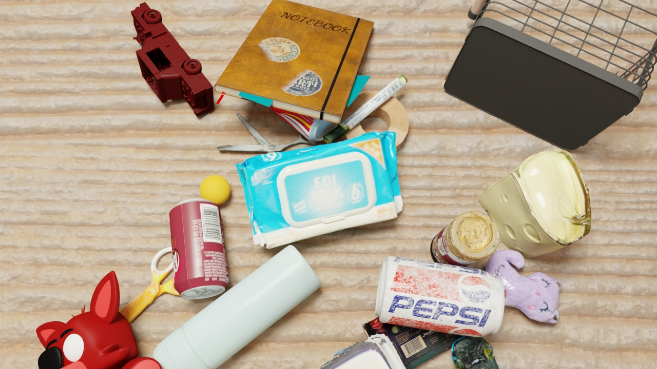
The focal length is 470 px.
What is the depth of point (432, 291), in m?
0.513
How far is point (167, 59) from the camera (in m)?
0.631
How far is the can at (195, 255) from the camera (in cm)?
58.2
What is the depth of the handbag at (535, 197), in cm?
58.4
